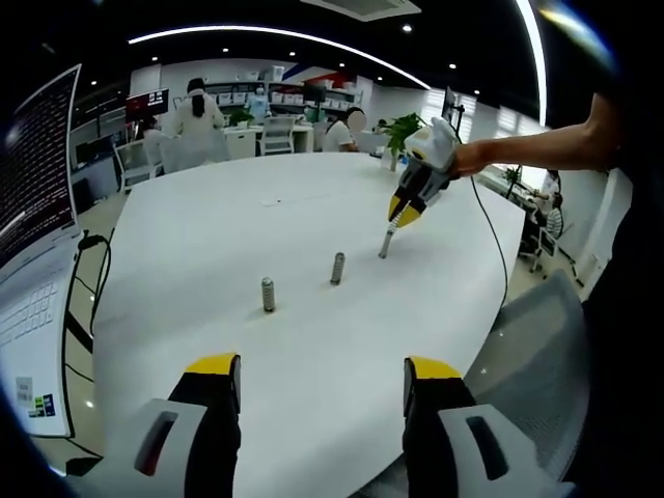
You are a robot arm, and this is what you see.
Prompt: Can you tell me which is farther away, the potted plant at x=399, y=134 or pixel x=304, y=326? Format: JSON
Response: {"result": "potted plant at x=399, y=134"}

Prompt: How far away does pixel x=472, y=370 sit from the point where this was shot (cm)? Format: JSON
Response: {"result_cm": 26.5}

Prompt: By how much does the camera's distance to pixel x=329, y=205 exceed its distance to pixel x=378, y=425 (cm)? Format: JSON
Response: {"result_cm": 41.8}

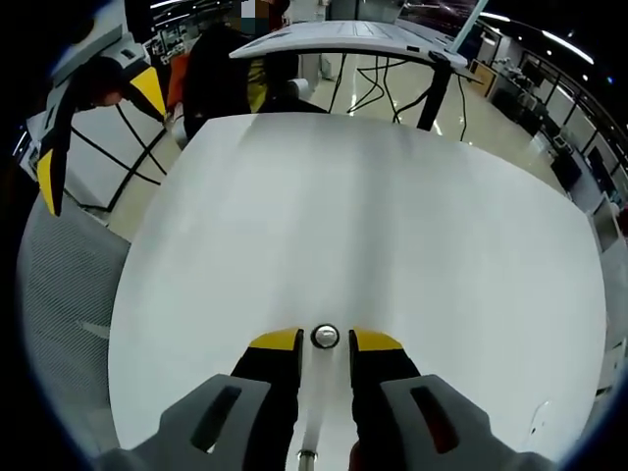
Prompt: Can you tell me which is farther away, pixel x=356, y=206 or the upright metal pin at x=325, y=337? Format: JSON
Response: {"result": "pixel x=356, y=206"}

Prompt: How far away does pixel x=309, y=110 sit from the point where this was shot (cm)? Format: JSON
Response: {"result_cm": 67.1}

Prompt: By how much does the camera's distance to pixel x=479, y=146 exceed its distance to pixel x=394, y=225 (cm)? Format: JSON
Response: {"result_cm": 139.7}

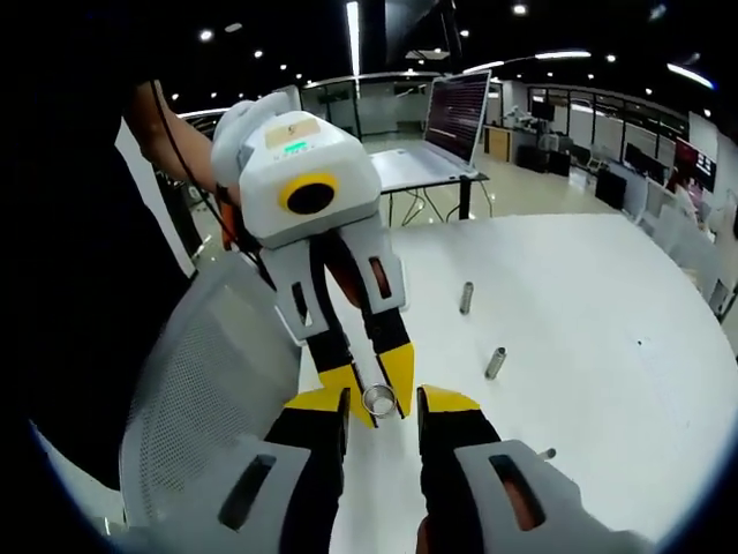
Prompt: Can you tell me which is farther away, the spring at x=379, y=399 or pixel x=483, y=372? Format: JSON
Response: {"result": "pixel x=483, y=372"}

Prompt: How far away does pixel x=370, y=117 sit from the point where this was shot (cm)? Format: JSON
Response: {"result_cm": 497.7}

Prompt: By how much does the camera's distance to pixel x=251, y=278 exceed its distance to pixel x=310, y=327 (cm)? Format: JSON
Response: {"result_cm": 19.1}

